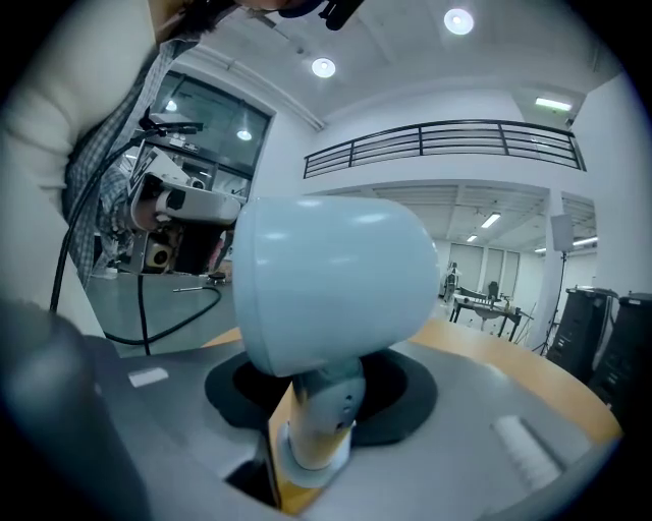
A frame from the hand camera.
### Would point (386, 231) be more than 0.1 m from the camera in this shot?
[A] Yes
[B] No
B

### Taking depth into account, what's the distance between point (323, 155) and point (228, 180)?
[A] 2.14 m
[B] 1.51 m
A

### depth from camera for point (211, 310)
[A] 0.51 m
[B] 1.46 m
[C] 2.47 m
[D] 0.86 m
B

